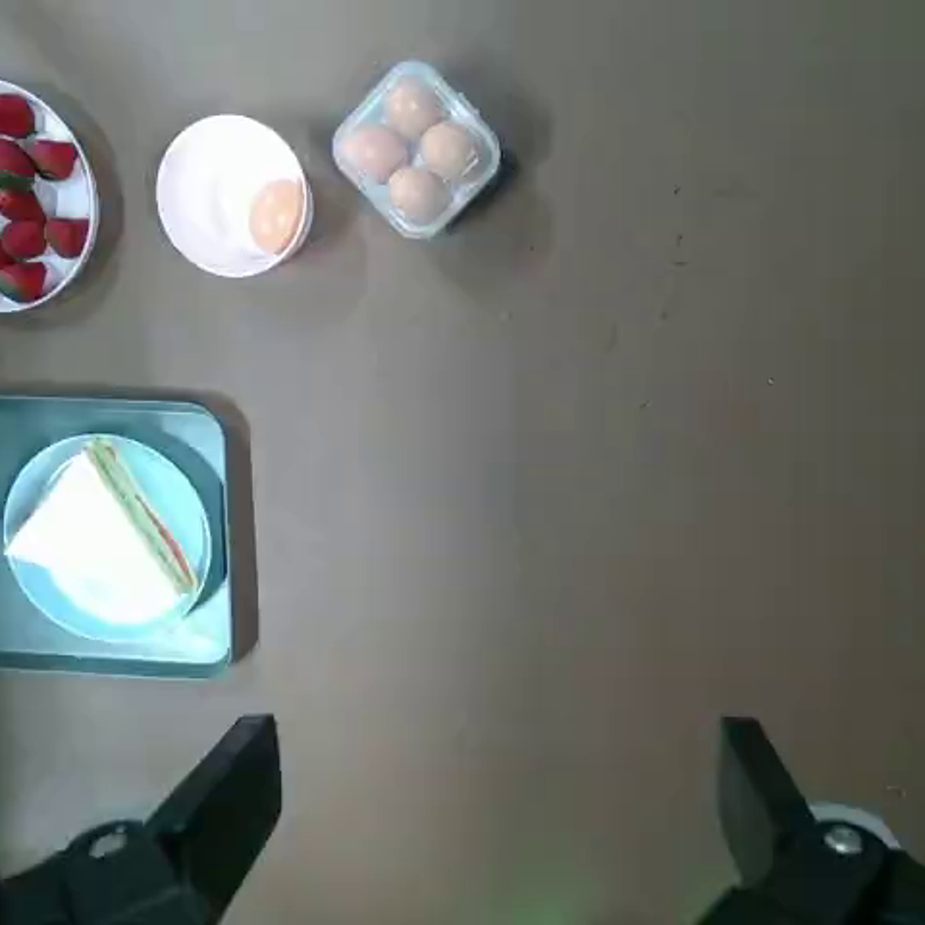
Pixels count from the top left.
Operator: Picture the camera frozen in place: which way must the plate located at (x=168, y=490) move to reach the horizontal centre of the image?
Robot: right
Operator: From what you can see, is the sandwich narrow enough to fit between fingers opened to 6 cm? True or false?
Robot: False.
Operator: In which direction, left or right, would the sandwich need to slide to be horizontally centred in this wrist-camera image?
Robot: right
